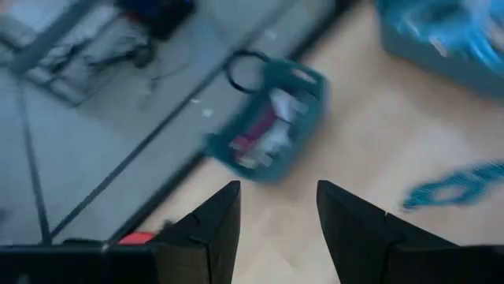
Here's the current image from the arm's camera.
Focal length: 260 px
Query: Distance the end effector must still advance to draw level with the small teal bin @ (287,76)?
a. 38 cm b. 96 cm c. 60 cm d. 152 cm
Result: a.
Query: How much do the fingers need to go left or right to get in line with the small teal bin @ (287,76)?
a. 5 cm to the right b. 5 cm to the left
Result: a.
